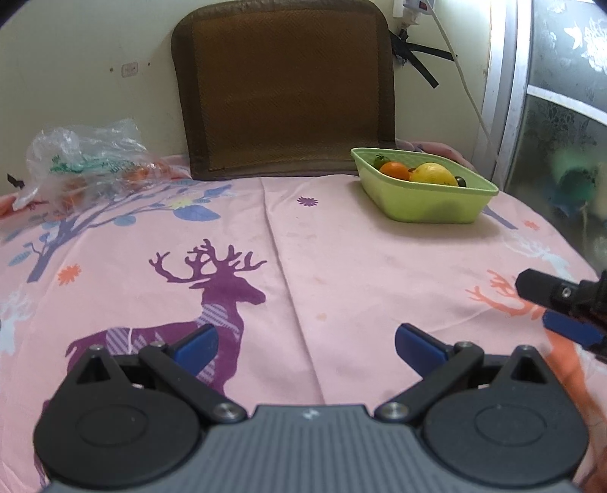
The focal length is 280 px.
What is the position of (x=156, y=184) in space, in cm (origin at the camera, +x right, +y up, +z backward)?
(-25.7, 12.8, -40.8)

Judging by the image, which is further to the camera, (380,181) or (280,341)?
(380,181)

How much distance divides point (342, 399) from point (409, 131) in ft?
1.830

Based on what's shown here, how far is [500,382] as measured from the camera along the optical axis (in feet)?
0.202

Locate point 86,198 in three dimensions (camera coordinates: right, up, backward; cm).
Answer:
(-35.3, 9.9, -33.2)

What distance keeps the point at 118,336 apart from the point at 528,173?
0.766 meters

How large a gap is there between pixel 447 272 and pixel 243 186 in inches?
11.59

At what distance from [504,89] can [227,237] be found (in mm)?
680

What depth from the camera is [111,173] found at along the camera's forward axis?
35.2 cm

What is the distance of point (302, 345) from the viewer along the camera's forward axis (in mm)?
175

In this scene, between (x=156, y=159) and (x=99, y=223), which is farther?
(x=156, y=159)

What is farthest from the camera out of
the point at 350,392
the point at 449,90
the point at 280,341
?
the point at 449,90

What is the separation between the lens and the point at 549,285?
0.334 feet

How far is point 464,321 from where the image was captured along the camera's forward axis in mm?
194

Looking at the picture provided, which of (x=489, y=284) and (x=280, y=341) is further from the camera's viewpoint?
(x=489, y=284)

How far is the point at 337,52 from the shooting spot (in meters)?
0.396

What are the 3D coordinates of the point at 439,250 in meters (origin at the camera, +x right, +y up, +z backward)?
(0.134, 0.011, -0.271)

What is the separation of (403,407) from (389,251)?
21.7 cm

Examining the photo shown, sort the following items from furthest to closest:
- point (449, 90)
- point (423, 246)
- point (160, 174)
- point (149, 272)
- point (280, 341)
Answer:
point (449, 90) > point (160, 174) > point (423, 246) > point (149, 272) > point (280, 341)

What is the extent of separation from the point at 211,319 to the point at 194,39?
0.456 meters

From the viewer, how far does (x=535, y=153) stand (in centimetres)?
45.2

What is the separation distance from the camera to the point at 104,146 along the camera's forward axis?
34.2 cm

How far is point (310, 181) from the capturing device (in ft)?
1.324
